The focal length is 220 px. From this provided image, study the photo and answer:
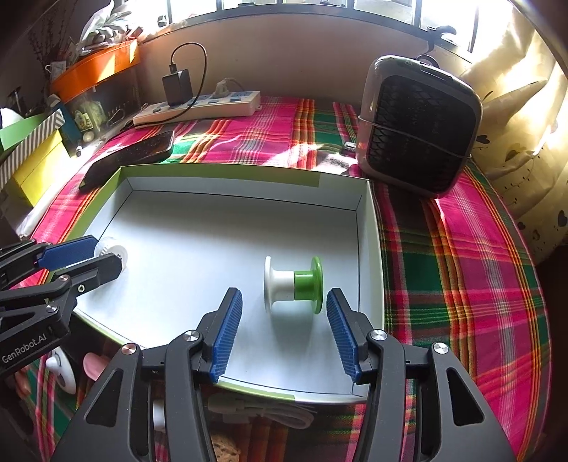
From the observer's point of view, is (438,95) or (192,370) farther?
(438,95)

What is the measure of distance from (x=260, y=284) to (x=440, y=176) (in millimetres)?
188

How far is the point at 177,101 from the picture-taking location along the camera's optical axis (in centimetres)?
31.3

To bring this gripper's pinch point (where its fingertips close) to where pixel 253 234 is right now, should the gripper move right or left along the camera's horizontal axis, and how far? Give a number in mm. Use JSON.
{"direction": "left", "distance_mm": 23}

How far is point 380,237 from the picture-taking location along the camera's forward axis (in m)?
0.167

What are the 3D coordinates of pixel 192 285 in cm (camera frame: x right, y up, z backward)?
(-6.2, -3.3, -14.0)

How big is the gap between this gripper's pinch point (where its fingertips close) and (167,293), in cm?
8.2

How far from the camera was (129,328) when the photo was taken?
0.117 m

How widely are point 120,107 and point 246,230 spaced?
544mm

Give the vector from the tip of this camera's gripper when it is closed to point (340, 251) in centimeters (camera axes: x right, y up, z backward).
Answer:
(4.1, 2.7, -2.7)

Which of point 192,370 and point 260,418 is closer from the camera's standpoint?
point 192,370

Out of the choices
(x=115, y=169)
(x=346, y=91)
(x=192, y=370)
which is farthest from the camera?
(x=346, y=91)

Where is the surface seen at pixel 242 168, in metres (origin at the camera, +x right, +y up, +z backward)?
(-0.032, 0.055, -0.164)

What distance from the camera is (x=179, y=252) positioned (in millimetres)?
155

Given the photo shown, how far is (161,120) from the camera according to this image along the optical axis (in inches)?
12.54

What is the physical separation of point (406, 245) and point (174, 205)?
208 millimetres

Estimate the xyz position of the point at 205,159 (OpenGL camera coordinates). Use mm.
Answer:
(-91, 93, -233)

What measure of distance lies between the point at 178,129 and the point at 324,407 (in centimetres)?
39.8

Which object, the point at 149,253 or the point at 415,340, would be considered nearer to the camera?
the point at 415,340

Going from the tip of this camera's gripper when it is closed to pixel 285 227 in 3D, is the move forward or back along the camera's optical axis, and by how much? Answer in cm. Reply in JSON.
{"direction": "forward", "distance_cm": 3.9}

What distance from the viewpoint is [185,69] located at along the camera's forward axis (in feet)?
0.928

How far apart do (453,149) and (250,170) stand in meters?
0.181

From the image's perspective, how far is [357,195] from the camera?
0.542 ft

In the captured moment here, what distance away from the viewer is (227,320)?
0.091 meters

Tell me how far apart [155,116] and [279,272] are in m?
0.392

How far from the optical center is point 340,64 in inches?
12.81

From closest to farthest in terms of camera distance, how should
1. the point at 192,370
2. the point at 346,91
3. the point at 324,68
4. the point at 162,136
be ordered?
1. the point at 192,370
2. the point at 162,136
3. the point at 324,68
4. the point at 346,91
